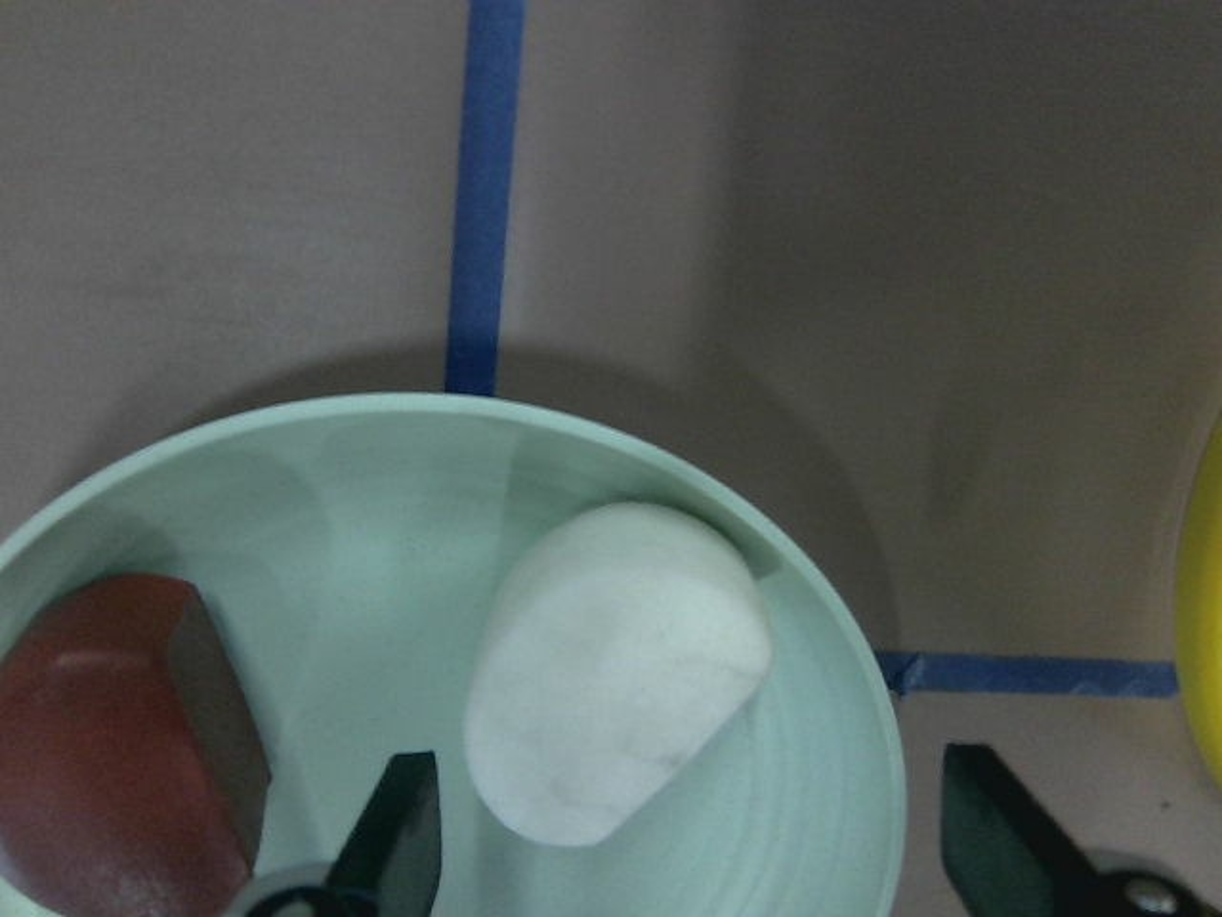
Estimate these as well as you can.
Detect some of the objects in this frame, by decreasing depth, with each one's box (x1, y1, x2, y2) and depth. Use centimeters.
1. blue tape: [876, 651, 1178, 697]; 20.7 cm
2. light green bowl: [0, 394, 905, 917]; 17.6 cm
3. blue tape: [445, 0, 525, 395]; 15.9 cm
4. white block: [464, 502, 771, 846]; 15.2 cm
5. red block: [0, 575, 269, 917]; 14.8 cm

